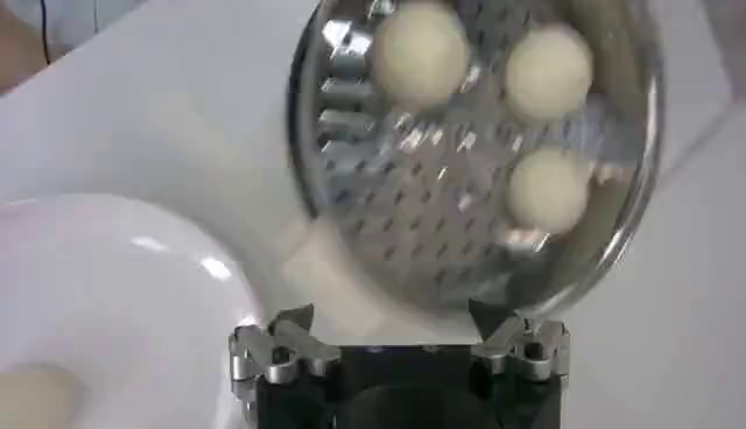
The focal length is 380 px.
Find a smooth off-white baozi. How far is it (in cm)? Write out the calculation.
Location: (421, 43)
Edges: (372, 55), (469, 55)
Size in the image = 469 - 372 = 97 px
True size: about 7.1 cm
Distance = focal length * true size / size in the image = 380 * 7.1 / 97 = 27.8 cm
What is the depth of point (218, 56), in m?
0.393
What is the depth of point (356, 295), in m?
0.255
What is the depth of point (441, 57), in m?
0.261
